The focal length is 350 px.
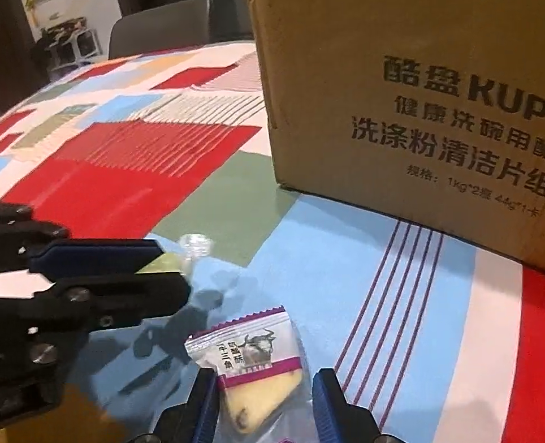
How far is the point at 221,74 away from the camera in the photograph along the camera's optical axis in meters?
0.466

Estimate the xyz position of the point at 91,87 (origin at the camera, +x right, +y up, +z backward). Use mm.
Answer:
(-359, 289, -607)

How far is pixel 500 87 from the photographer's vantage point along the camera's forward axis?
0.376 ft

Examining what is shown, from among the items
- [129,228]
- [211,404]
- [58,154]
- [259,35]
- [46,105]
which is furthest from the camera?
[46,105]

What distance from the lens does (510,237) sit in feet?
0.505

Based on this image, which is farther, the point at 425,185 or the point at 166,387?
the point at 425,185

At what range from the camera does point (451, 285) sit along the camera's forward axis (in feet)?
0.512

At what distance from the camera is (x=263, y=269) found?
0.177 metres

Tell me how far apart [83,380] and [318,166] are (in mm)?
169

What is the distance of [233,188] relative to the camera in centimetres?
23.6

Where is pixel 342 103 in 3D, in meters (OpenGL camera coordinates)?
(0.034, 0.059, -0.163)

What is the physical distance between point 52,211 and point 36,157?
0.179 m

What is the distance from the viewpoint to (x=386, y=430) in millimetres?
109

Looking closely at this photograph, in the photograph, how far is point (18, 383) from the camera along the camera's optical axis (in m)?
0.059

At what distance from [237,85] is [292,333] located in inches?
14.16

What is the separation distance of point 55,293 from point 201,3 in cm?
80.4

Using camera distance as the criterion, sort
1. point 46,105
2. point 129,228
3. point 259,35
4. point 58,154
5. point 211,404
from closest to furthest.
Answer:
point 211,404, point 259,35, point 129,228, point 58,154, point 46,105

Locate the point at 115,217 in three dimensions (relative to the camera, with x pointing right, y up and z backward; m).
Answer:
(-0.111, 0.006, -0.231)

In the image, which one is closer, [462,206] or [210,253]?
[462,206]

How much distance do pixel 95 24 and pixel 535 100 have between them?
228.5 cm

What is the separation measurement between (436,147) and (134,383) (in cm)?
17.7

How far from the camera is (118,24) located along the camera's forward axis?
0.810 metres

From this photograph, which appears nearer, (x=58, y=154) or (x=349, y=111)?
(x=349, y=111)
